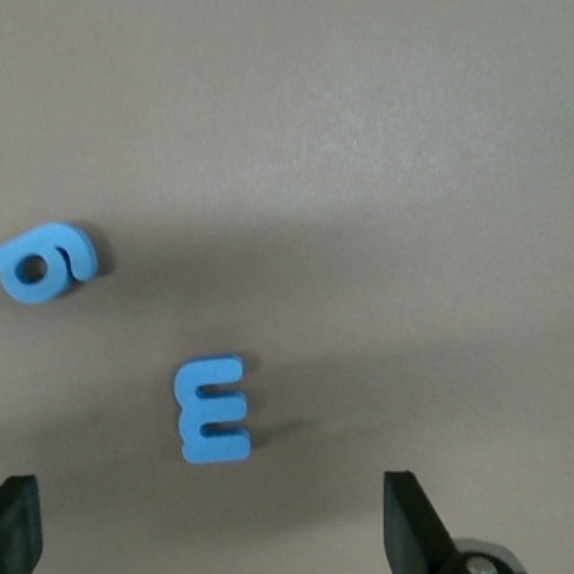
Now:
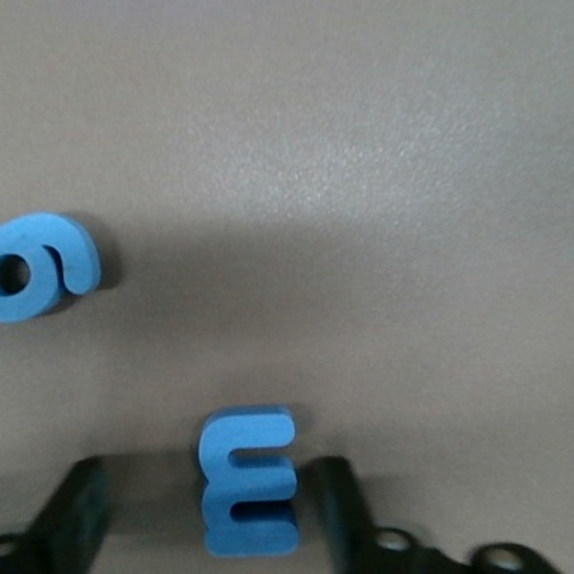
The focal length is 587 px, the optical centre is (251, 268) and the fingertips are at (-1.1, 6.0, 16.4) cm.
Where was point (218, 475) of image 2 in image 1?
[189, 405]
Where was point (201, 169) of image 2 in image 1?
[166, 185]
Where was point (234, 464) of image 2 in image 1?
[200, 396]
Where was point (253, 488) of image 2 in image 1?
[215, 413]
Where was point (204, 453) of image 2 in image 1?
[178, 390]
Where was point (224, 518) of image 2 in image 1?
[195, 435]
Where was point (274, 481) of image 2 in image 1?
[230, 407]
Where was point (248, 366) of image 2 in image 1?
[208, 326]
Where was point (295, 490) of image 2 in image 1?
[245, 413]
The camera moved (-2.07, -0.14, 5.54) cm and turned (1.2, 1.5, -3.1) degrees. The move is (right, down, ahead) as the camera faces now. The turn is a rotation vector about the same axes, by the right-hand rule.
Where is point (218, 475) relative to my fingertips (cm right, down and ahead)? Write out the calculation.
In image 1: (189, 405)
Lens distortion: small
Corrected for the turn = (189, 405) rotated by (-1.2, -1.5, 3.1) degrees = (165, 414)
Parallax in y = 414 − 475 = -61 px
Pixels from centre = 414 − 268 = 146 px
Depth = (focal length × move down − pixels from centre × move ahead) / parallax = (587 × (-0.14) − 146 × 5.54) / (-61) = (-82.18 − 808.84) / (-61) = -891.02 / (-61) = 14.6 cm
Right of the camera = (x − centre x) × depth / focal length = (218 − 251) × 14.6 / 587 = -0.8 cm
Down from the camera = (y − centre y) × depth / focal length = (475 − 268) × 14.6 / 587 = 5.1 cm
From the fingertips = (right, down, depth) − fingertips = (-0.8, 5.1, 14.6) − (-1.1, 6.0, 16.4) = (0.3, -0.9, -1.8) cm
Between the fingers? yes
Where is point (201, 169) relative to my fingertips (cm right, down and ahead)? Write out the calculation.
In image 1: (166, 185)
Lens distortion: small
Corrected for the turn = (166, 185) rotated by (-1.2, -1.5, 3.1) degrees = (155, 192)
Parallax in x = 155 − 201 = -46 px
Pixels from centre = 155 − 251 = -96 px
Depth = (focal length × move right − pixels from centre × move ahead) / parallax = (587 × (-2.07) − (-96) × 5.54) / (-46) = (-1215.09 − (-531.84)) / (-46) = -683.25 / (-46) = 14.9 cm
Right of the camera = (x − centre x) × depth / focal length = (201 − 251) × 14.9 / 587 = -1.3 cm
Down from the camera = (y − centre y) × depth / focal length = (169 − 268) × 14.9 / 587 = -2.5 cm
From the fingertips = (right, down, depth) − fingertips = (-1.3, -2.5, 14.9) − (-1.1, 6.0, 16.4) = (-0.2, -8.5, -1.5) cm
Between the fingers? no
